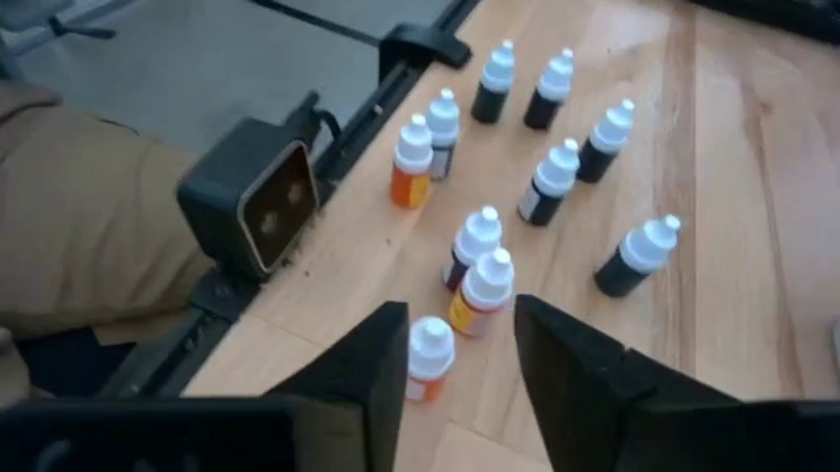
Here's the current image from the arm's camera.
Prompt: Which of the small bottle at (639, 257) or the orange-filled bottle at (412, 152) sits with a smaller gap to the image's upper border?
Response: The orange-filled bottle

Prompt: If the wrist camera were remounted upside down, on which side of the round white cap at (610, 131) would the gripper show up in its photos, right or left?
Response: Right

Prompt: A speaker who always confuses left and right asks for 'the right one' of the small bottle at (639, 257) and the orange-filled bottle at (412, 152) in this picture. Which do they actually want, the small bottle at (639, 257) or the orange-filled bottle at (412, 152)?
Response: The orange-filled bottle

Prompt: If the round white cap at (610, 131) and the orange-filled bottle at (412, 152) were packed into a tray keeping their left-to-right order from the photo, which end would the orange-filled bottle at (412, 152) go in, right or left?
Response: Left

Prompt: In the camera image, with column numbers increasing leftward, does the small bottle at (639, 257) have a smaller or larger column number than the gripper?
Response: Smaller

